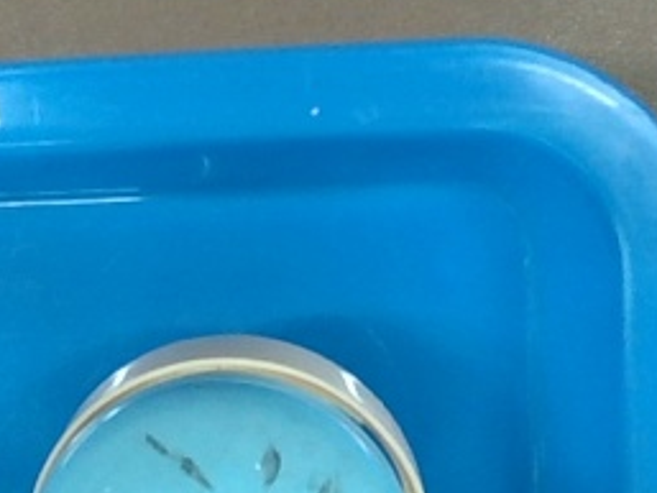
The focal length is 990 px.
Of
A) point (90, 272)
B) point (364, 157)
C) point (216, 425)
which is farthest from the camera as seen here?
point (90, 272)

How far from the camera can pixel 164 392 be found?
0.462 ft

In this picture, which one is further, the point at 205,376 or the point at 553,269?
the point at 553,269

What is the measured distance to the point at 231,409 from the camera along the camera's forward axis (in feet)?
0.449

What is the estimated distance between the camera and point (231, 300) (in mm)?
185

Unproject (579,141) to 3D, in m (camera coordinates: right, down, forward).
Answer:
(0.038, -0.016, 0.150)

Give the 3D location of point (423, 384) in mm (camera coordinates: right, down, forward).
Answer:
(17, 25, 184)

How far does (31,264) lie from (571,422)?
0.102 m

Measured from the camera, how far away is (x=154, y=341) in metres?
0.187

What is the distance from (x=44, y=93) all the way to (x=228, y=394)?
0.056 metres

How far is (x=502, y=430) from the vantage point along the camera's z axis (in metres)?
0.184

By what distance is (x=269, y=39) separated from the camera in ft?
0.596

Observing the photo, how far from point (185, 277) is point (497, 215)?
2.30 inches

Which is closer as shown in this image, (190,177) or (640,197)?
(640,197)

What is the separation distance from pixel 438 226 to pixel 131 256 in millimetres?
57

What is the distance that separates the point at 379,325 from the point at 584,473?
4.3cm

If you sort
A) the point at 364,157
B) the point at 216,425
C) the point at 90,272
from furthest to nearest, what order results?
1. the point at 90,272
2. the point at 364,157
3. the point at 216,425

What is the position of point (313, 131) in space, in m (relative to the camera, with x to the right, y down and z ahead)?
(-0.002, -0.018, 0.152)

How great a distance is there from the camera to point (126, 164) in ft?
0.542

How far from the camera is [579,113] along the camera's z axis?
14.9 cm

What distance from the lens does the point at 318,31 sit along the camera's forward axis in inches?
7.13

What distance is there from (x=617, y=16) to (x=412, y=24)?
0.036m
